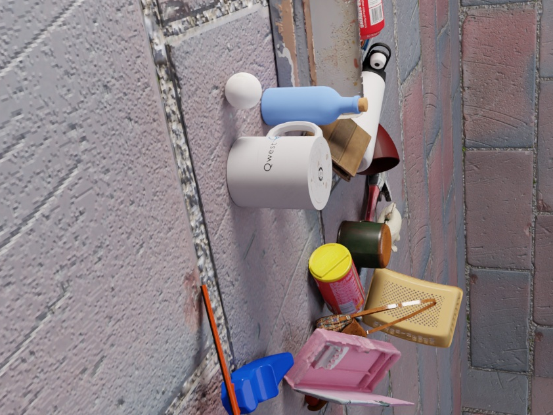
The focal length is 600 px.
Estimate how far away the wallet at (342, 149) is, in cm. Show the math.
Endpoints: (336, 119), (354, 175)
True size ≈ 9.1 cm
Size in the image = √((354 − 336)² + (175 − 119)²) = 59 px
Depth = focal length × true size / size in the image = 600 × 9.1 / 59 = 92.5 cm
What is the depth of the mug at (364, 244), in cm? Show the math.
Endpoints: (336, 242), (392, 242)
True size ≈ 10.1 cm
Size in the image = 392 − 336 = 56 px
Depth = focal length × true size / size in the image = 600 × 10.1 / 56 = 108.2 cm
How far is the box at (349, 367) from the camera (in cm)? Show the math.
Endpoints: (284, 378), (412, 403)
True size ≈ 19.3 cm
Size in the image = √((412 − 284)² + (403 − 378)²) = 130 px
Depth = focal length × true size / size in the image = 600 × 19.3 / 130 = 89.1 cm
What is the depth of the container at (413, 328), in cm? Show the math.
Endpoints: (367, 295), (457, 318)
True size ≈ 18.7 cm
Size in the image = √((457 − 367)² + (318 − 295)²) = 93 px
Depth = focal length × true size / size in the image = 600 × 18.7 / 93 = 120.6 cm
